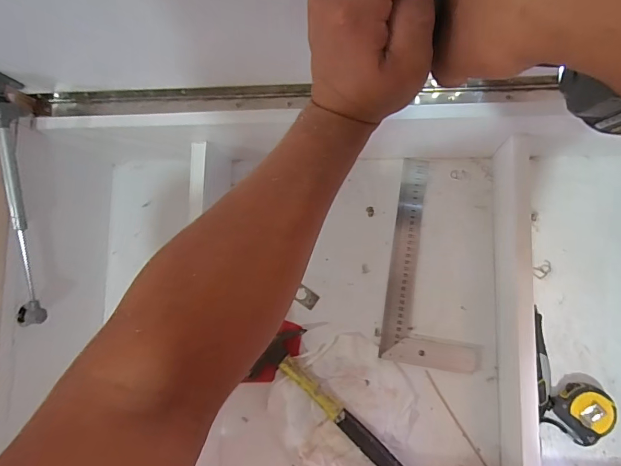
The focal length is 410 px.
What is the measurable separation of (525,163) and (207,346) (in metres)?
0.444

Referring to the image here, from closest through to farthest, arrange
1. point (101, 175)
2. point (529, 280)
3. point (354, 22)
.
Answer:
point (354, 22), point (529, 280), point (101, 175)

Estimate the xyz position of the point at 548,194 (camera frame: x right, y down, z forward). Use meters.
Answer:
(0.342, -0.055, 0.568)

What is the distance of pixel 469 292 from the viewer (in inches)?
23.38

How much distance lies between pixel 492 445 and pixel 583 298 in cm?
24.6

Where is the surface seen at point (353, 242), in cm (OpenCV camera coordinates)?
(6.8, 1.4, 63.0)

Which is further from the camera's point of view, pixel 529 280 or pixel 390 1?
pixel 529 280

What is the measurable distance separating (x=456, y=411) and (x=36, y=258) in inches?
23.56

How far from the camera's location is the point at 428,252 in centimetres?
60.3

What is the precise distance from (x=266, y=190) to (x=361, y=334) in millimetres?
404

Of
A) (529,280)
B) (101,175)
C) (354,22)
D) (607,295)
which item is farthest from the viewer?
(101,175)

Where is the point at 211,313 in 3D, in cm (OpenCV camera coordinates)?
(-5.6, 4.6, 23.9)

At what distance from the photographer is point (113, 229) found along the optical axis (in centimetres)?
68.4

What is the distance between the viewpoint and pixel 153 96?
521 millimetres

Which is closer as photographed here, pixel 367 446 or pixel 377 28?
pixel 377 28

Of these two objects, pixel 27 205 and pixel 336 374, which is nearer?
pixel 27 205

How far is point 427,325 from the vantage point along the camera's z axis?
59.7cm

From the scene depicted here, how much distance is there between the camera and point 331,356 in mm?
609

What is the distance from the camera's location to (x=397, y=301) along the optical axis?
60.0 centimetres

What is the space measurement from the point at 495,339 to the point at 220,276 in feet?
1.576

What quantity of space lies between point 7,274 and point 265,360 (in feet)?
1.109

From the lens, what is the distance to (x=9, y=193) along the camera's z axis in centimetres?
49.4

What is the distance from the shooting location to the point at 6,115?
1.612 feet
